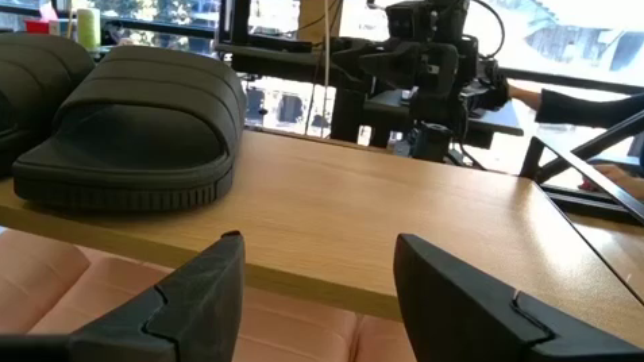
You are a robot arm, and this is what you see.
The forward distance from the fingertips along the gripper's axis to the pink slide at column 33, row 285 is 17.9 centimetres.
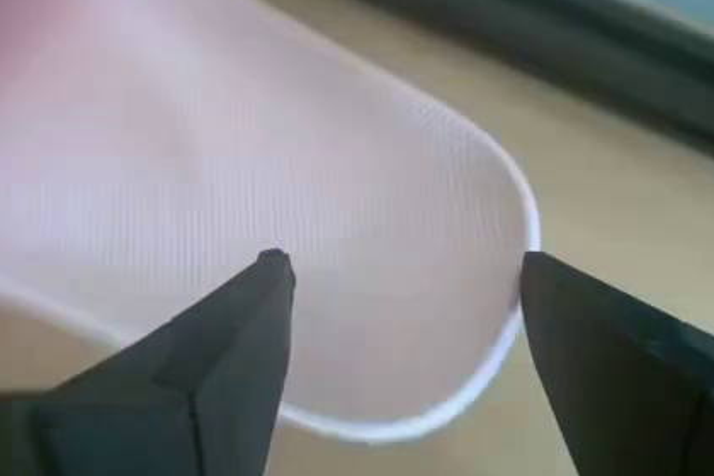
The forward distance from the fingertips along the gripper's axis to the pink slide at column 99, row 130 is 4.1 centimetres.
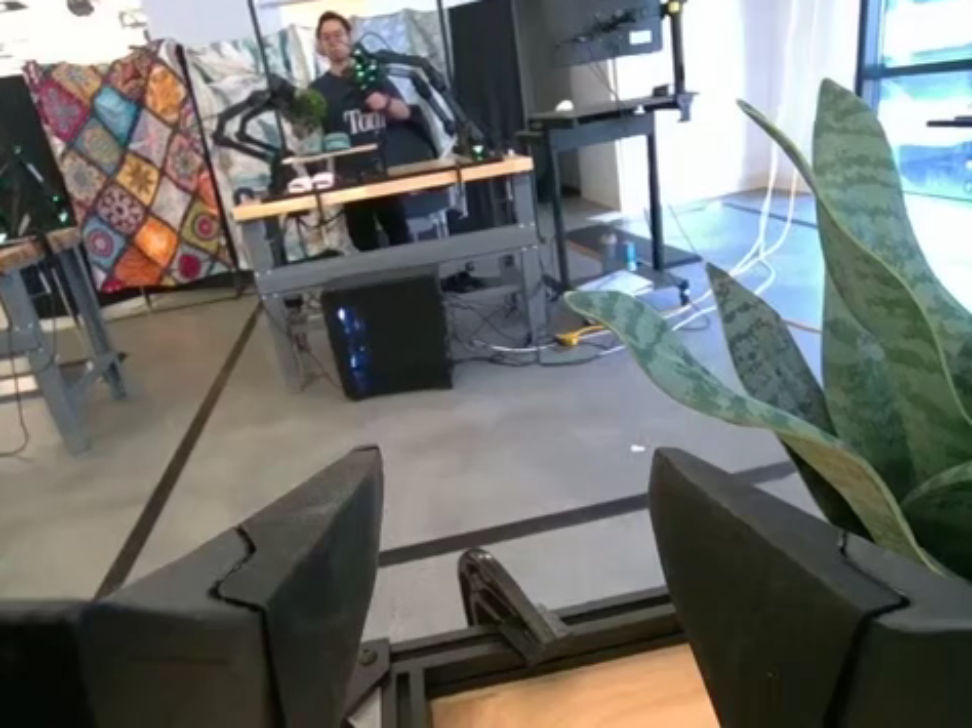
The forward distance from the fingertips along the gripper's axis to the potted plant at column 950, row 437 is 5.6 centimetres.
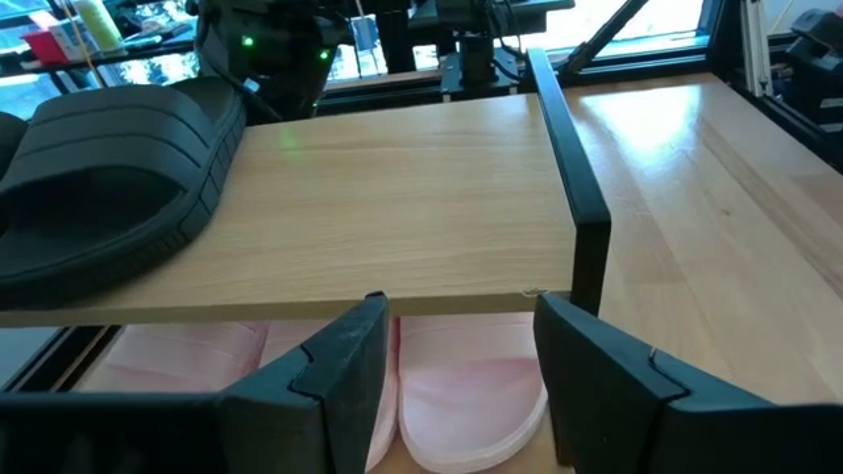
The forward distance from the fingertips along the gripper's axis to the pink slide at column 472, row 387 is 12.3 centimetres.
